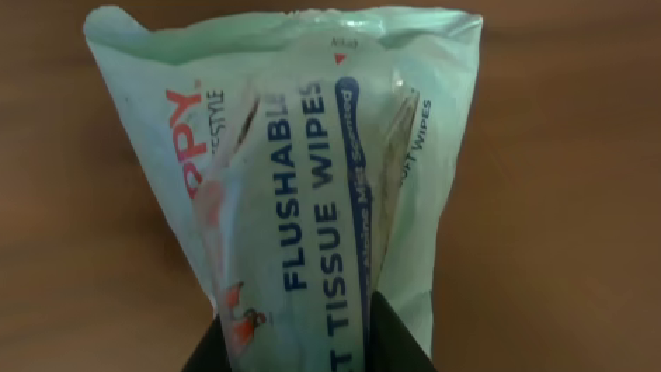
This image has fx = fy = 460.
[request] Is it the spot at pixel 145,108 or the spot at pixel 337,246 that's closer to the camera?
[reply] the spot at pixel 337,246
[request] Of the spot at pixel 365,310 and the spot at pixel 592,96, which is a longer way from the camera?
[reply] the spot at pixel 592,96
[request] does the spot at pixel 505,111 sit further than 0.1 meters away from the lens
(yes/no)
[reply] yes
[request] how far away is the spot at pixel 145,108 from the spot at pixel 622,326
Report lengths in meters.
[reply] about 0.230 meters
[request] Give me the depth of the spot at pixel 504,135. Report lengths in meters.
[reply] about 0.229 meters
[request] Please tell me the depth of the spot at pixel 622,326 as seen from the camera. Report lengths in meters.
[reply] about 0.224 meters
